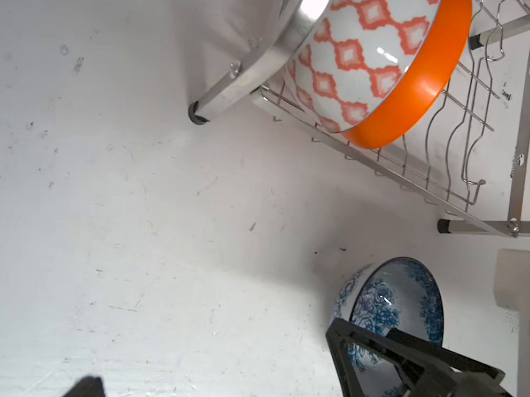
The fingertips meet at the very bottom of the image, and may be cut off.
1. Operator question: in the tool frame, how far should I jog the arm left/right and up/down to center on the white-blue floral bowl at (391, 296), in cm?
right 10.7 cm and down 14.5 cm
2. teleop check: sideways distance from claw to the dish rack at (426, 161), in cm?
right 17.4 cm
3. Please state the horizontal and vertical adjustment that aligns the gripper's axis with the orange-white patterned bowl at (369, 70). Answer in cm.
right 4.9 cm and up 5.5 cm
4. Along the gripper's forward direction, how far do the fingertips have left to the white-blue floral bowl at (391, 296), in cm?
18.9 cm
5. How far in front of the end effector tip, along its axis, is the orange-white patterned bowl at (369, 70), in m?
0.124 m
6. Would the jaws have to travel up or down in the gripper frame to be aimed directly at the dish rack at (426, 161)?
down
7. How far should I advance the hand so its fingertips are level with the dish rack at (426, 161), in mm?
314 mm
